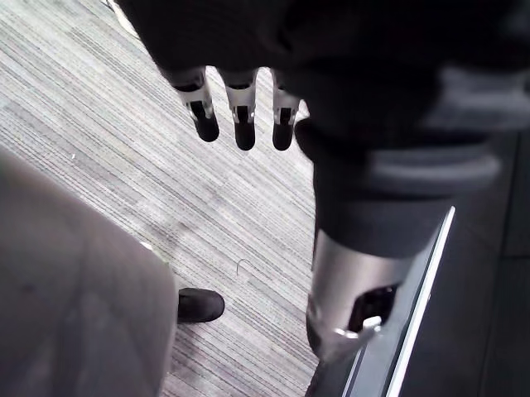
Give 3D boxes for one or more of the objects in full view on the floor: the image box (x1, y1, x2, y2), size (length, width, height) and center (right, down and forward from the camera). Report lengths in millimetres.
- black shoe: [177, 288, 225, 323]; [90, 61, 53]; [-129, 215, 508] mm

